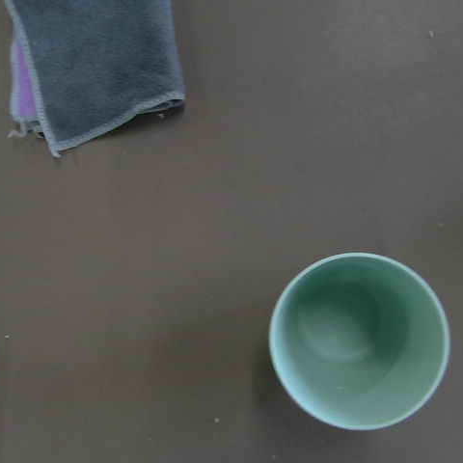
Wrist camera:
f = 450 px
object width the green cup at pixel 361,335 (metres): 0.078
